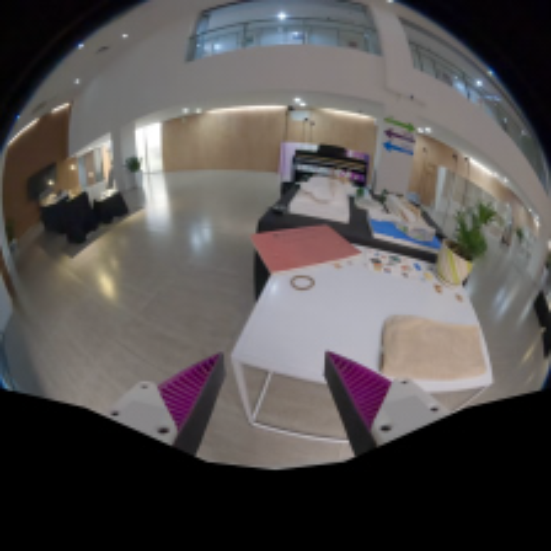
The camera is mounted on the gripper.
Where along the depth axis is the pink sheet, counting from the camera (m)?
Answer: 0.80 meters
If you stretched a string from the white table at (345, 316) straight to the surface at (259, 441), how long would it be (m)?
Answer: 0.88 meters
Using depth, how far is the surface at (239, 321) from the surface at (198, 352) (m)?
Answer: 0.40 meters
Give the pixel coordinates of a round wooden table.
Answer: no round wooden table in view
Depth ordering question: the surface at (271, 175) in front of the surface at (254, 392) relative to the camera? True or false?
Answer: false
